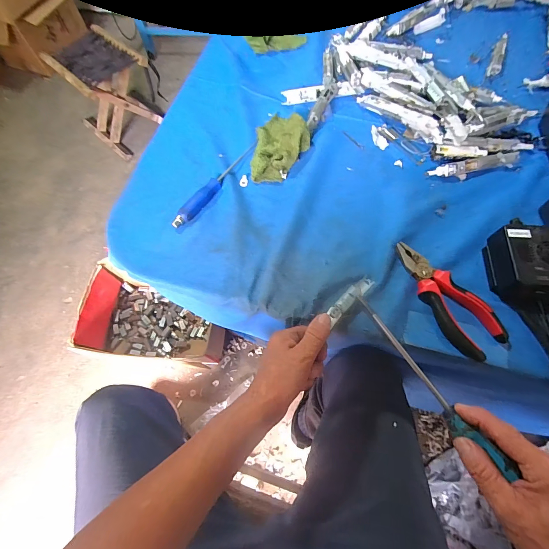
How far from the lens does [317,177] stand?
0.459m

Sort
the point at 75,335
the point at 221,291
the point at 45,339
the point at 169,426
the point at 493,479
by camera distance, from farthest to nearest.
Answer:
the point at 45,339, the point at 75,335, the point at 169,426, the point at 221,291, the point at 493,479

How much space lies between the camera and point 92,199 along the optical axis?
1.263 meters

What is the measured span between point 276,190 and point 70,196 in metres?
1.168

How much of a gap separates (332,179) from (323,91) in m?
0.172

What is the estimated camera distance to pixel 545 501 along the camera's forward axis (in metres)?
0.246

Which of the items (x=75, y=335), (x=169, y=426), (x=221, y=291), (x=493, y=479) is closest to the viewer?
(x=493, y=479)

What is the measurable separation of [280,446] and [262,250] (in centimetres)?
69.6

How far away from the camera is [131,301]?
3.421 feet

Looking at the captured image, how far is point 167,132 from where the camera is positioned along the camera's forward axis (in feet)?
1.694

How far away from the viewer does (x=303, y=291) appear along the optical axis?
393 millimetres

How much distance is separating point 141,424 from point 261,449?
505 millimetres

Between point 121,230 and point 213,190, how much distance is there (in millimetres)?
138

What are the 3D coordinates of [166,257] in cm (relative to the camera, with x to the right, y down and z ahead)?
(-14.3, -2.2, 41.5)

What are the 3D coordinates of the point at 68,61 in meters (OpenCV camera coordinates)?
(-0.750, -0.778, 1.142)

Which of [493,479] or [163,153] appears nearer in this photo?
[493,479]

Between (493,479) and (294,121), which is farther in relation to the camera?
(294,121)

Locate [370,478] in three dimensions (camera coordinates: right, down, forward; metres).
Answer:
(0.125, 0.267, 0.410)

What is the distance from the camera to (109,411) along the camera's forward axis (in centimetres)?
47.8

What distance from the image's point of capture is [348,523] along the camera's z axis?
14.92 inches

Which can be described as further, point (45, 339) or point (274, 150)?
point (45, 339)

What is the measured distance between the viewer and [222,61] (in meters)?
0.576

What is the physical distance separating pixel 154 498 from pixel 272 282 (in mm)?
242
